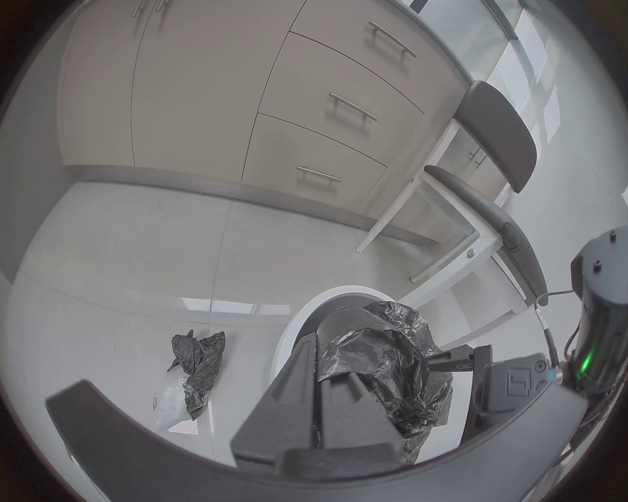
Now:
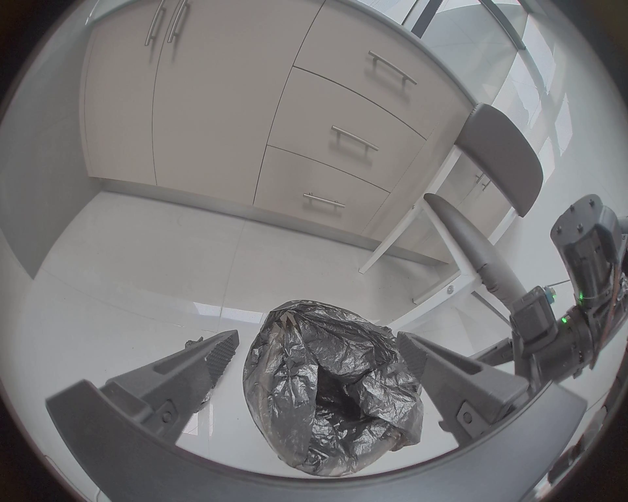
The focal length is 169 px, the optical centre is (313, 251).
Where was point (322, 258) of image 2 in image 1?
[317, 238]
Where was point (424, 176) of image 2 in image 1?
[421, 151]
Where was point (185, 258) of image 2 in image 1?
[168, 243]
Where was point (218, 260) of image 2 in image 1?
[205, 244]
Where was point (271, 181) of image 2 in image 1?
[261, 153]
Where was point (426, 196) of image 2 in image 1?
[427, 168]
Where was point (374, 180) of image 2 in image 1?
[371, 153]
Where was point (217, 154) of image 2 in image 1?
[201, 125]
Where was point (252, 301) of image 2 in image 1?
[246, 291]
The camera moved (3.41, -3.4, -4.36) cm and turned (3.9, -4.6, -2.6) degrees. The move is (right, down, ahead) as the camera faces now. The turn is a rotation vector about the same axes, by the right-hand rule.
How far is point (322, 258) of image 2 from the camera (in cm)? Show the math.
Same point in image 1: (317, 238)
Lens distortion: small
Without the rotation = (317, 238) rotated by (-3.9, 4.6, 2.6) degrees = (331, 250)
Shift in x = 331 − 322 = 9 px, too small to triangulate
Depth ≈ 70.1 cm
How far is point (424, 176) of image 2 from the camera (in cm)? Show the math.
Same point in image 1: (421, 151)
Lens distortion: too large to triangulate
Depth ≈ 51.9 cm
